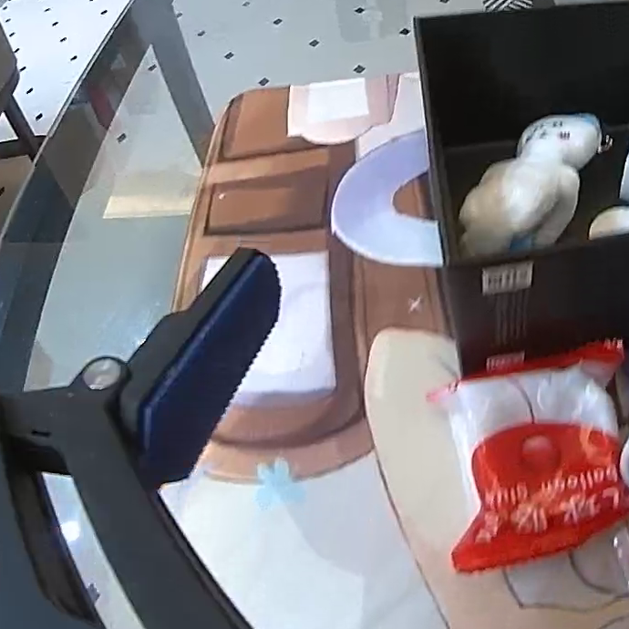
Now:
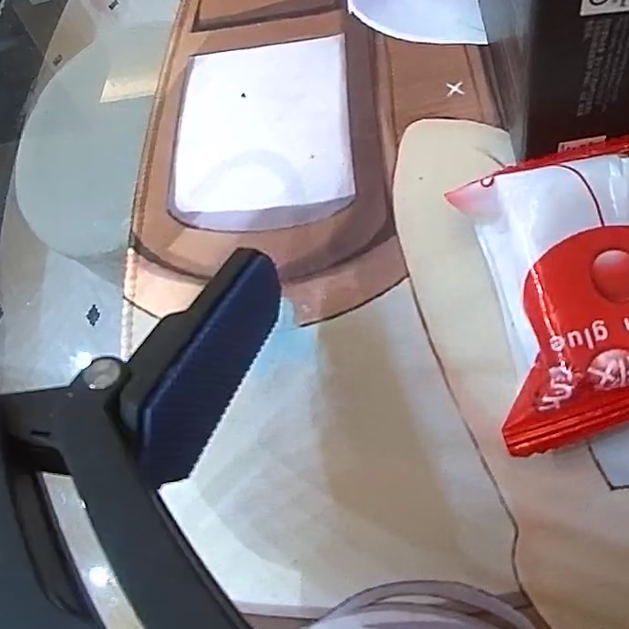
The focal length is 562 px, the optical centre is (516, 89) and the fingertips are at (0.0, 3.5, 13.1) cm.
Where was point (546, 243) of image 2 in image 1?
[490, 431]
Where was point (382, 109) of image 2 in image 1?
[357, 319]
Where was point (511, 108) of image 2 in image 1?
[452, 332]
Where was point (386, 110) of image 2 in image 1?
[360, 319]
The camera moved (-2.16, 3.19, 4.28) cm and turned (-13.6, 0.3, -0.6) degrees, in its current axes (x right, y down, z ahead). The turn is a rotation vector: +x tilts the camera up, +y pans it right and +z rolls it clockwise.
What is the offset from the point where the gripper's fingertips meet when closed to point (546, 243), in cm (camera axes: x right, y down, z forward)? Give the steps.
Same point in image 1: (490, 431)
Lens distortion: too large to triangulate
Estimated depth ~ 11.4 cm
Right of the camera = (x - centre x) * depth / focal length = (546 - 516) * 11.4 / 562 = 0.6 cm
Down from the camera = (y - centre y) * depth / focal length = (243 - 89) * 11.4 / 562 = 3.1 cm
Offset = (right, down, depth) - fingertips = (0.6, 3.1, 11.4) - (0.0, 3.5, 13.1) = (0.6, -0.4, -1.7) cm
Between the fingers? yes
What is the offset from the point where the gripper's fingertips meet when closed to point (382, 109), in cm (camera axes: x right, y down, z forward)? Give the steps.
Same point in image 1: (357, 319)
Lens distortion: too large to triangulate
Estimated depth ~ 16.2 cm
Right of the camera = (x - centre x) * depth / focal length = (382 - 516) * 16.2 / 562 = -3.9 cm
Down from the camera = (y - centre y) * depth / focal length = (109 - 89) * 16.2 / 562 = 0.6 cm
Offset = (right, down, depth) - fingertips = (-3.9, 0.6, 16.2) - (0.0, 3.5, 13.1) = (-3.9, -2.9, 3.1) cm
Between the fingers? no
